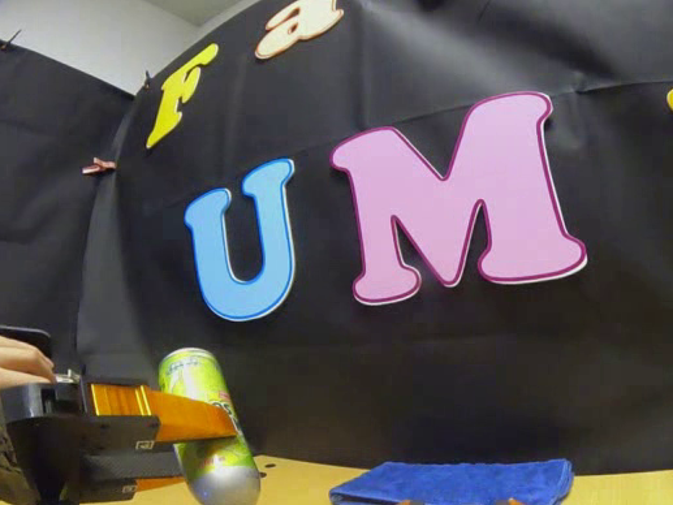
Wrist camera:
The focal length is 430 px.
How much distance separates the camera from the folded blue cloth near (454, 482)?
about 55.0cm
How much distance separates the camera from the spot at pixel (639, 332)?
about 46.1cm
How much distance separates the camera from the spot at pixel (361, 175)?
about 77.0cm
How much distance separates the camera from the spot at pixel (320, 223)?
about 82.0cm
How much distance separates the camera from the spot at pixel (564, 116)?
about 54.5cm
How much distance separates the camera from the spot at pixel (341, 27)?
about 91.0cm
